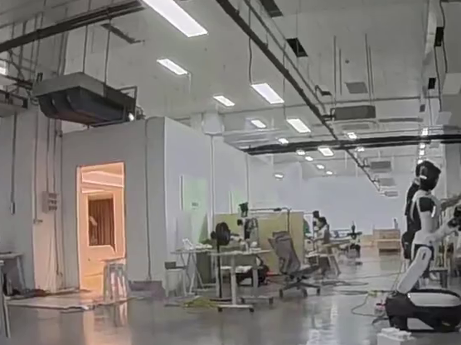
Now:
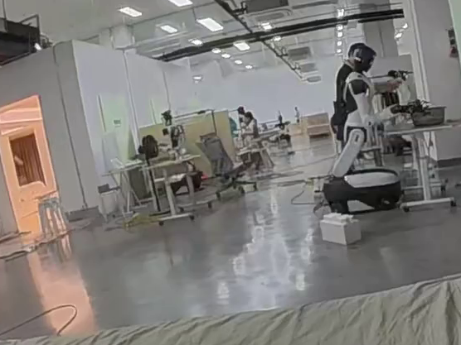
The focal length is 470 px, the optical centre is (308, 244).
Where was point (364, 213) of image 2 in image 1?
[422, 332]
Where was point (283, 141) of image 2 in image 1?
[352, 251]
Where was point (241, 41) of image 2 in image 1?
[326, 147]
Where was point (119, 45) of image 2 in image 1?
[209, 130]
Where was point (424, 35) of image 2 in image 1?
out of view
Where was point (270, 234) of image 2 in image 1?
[326, 339]
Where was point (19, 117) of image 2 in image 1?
[102, 180]
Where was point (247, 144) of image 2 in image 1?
[317, 248]
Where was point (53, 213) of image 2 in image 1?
[117, 278]
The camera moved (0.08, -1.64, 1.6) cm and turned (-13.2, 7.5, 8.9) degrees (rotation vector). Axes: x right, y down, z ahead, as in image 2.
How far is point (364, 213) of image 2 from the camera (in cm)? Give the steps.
Match in image 1: (422, 332)
Lens distortion: small
Corrected for the turn = (422, 332) rotated by (13.2, -7.5, -8.9) degrees = (361, 209)
Shift in y = 209 − 213 = -4 px, too small to triangulate
Estimated depth ≈ 428.8 cm
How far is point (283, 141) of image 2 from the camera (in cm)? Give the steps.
Match in image 1: (352, 251)
Lens distortion: small
Corrected for the turn = (352, 251) rotated by (13.2, -7.5, -8.9) degrees = (283, 139)
Shift in y = 139 − 141 = -2 px, too small to triangulate
Estimated depth ≈ 736.4 cm
